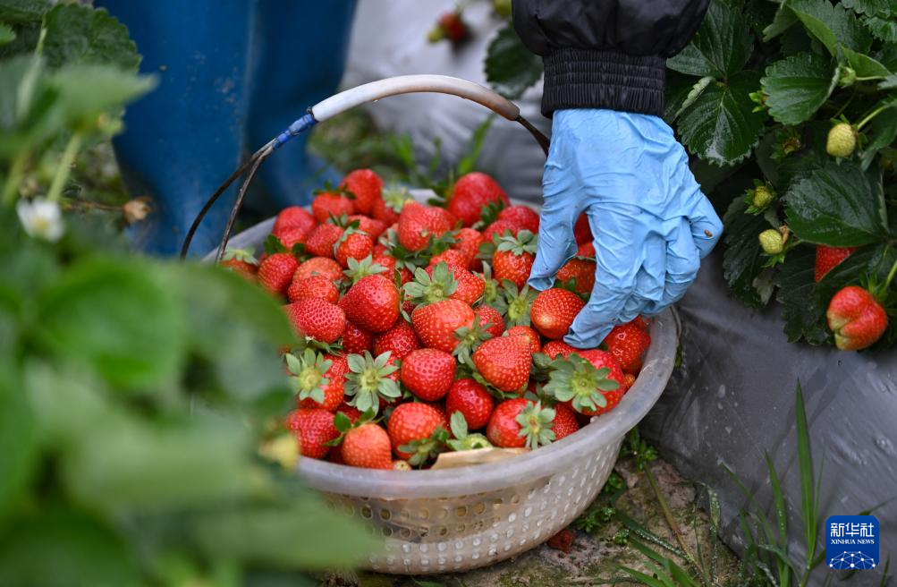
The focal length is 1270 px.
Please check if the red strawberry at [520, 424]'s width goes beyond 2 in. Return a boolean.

False

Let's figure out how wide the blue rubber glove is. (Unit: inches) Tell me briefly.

About 4.5 in, judging by the image.

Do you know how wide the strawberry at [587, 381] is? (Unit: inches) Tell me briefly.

Close to 1.6 in.

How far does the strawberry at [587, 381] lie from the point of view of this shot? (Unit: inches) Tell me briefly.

31.9 in from the camera.

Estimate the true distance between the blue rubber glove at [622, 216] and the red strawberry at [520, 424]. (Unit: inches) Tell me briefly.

About 6.0 in.

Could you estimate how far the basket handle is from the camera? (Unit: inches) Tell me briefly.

Close to 32.2 in.

